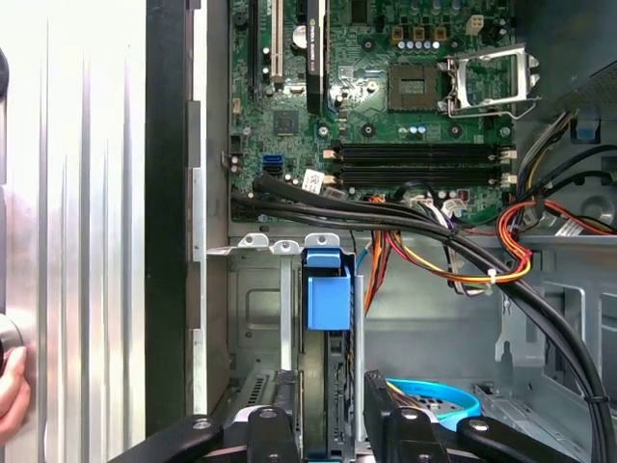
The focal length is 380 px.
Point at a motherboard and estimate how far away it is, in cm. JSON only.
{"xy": [341, 82], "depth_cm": 33.3}
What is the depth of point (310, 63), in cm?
26.3
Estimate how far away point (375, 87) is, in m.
0.330
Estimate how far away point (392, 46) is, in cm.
33.2
